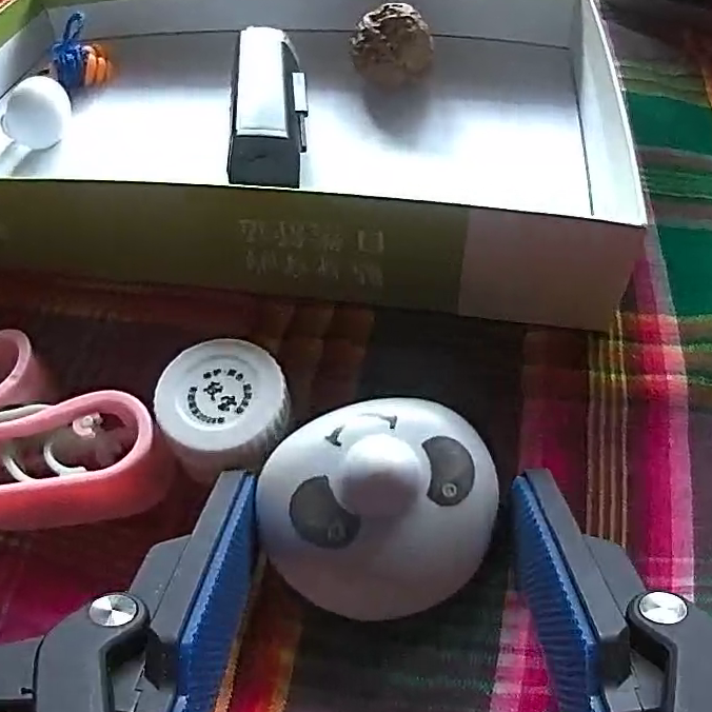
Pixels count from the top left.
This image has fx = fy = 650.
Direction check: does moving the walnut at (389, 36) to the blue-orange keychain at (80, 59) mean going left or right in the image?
left

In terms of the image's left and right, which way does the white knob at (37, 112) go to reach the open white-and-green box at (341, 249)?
right

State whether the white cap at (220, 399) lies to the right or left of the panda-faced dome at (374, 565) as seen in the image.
left

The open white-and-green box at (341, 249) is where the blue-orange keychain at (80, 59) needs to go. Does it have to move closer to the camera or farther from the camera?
closer

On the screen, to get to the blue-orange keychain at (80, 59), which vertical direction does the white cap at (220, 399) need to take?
up

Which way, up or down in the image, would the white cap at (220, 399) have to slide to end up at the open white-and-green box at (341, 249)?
up

